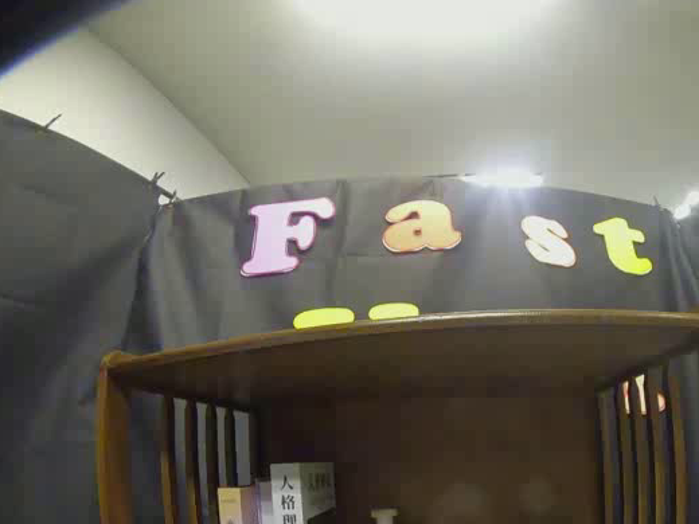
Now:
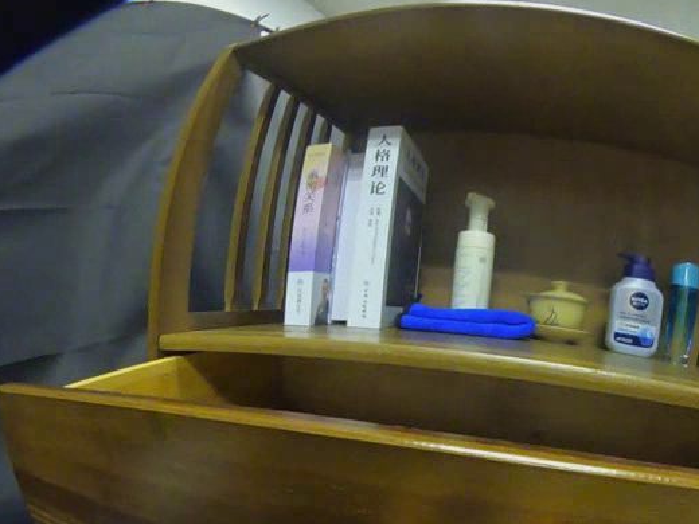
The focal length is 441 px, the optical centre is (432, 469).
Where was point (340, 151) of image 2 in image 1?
[249, 486]
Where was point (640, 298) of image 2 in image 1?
out of view
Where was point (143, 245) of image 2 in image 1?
[82, 500]
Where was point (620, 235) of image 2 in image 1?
[514, 499]
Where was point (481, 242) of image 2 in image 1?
out of view
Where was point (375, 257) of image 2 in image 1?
out of view
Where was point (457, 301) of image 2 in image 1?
out of view
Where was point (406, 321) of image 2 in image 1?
out of view
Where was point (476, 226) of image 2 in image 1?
out of view
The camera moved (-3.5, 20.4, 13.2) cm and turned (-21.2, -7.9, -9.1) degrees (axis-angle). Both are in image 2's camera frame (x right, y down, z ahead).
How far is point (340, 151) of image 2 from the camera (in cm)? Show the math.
In image 1: (249, 486)
Lens distortion: too large to triangulate
Depth ~ 33.7 cm
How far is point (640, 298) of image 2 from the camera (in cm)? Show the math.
In image 1: out of view, so can't triangulate
Depth ~ 42.7 cm
